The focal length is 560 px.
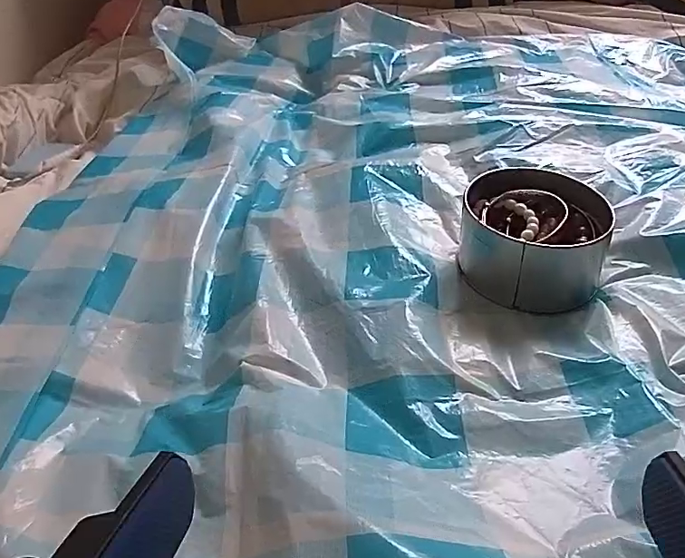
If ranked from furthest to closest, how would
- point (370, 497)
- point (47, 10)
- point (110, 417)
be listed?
point (47, 10), point (110, 417), point (370, 497)

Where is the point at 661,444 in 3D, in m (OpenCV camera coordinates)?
(0.141, 0.074, 0.212)

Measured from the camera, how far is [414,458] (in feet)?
0.786

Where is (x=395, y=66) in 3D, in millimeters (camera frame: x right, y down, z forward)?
(69, -298, 743)

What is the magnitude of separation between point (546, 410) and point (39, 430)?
10.23 inches

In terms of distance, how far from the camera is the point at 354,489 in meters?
0.203

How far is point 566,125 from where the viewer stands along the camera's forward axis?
472 mm

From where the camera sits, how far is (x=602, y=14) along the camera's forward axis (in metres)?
0.823

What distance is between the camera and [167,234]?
1.312 feet

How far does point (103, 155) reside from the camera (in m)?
0.551

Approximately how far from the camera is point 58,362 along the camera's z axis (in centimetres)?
29.5

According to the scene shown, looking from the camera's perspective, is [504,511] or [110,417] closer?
[504,511]

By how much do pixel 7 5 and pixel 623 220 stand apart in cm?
107.8

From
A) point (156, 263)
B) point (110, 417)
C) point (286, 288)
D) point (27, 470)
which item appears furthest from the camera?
point (156, 263)

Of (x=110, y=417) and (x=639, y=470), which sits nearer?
(x=639, y=470)

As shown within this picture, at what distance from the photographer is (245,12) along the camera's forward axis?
3.137 feet

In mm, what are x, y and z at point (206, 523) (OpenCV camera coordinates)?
(-59, 100, 211)

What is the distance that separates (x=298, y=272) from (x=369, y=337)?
3.04 inches

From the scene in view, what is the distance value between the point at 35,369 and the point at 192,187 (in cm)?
21.4

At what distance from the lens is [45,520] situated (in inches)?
8.13

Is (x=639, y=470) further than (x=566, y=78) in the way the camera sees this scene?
No

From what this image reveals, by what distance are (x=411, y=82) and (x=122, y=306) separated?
20.02 inches

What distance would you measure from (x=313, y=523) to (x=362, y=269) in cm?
18.8
